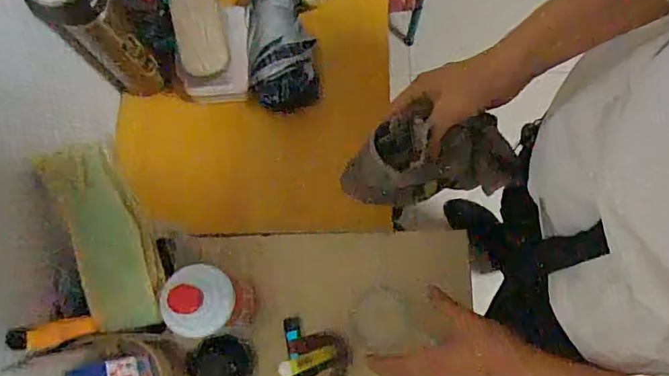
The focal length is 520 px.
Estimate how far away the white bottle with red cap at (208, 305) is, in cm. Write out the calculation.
Endpoints: (159, 302), (258, 302)
Actual span: about 11.8 cm
Apparent span = 258 - 159 = 99 px
Depth = focal length * actual span / apparent span = 520 * 11.8 / 99 = 62.0 cm
